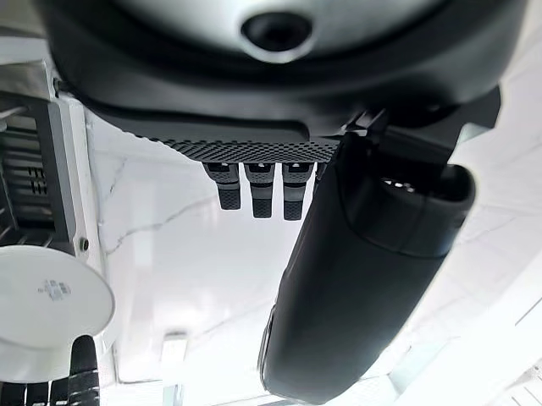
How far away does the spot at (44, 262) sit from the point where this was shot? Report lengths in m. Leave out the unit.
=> 0.316
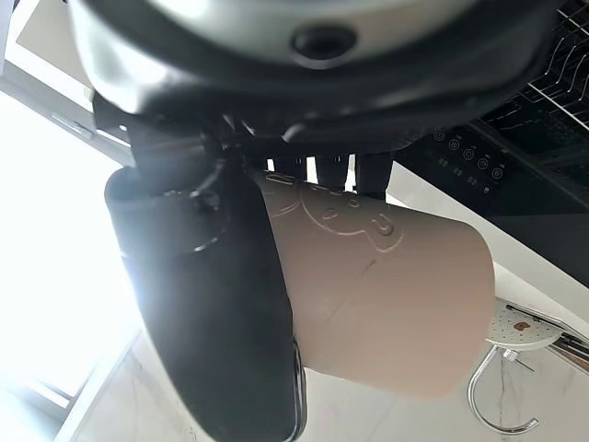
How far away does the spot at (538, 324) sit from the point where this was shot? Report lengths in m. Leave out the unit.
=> 0.554
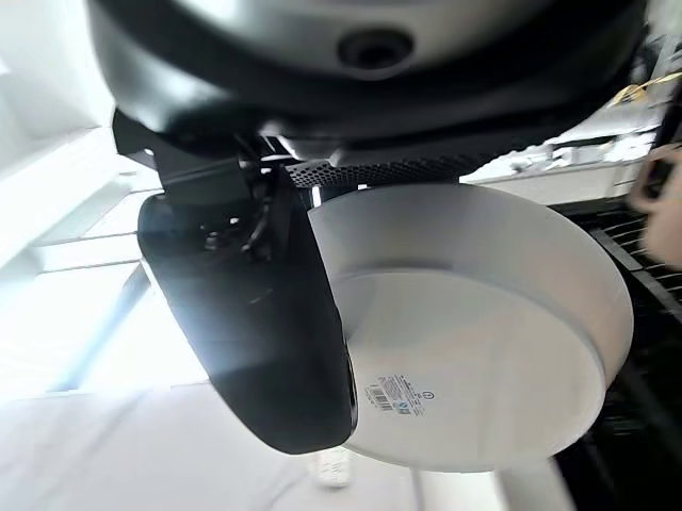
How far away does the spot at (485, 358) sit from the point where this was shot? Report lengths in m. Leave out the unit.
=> 0.129
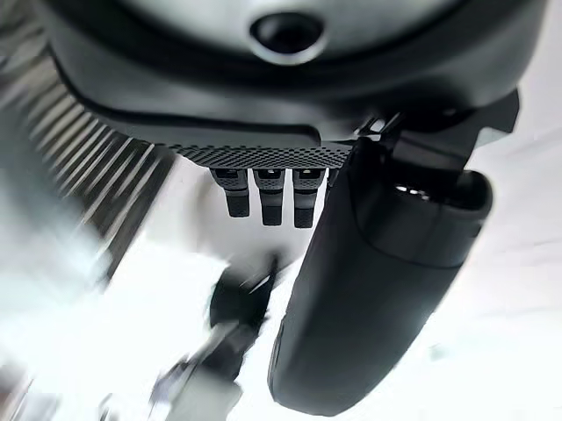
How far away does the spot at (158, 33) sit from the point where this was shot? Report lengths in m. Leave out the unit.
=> 0.047
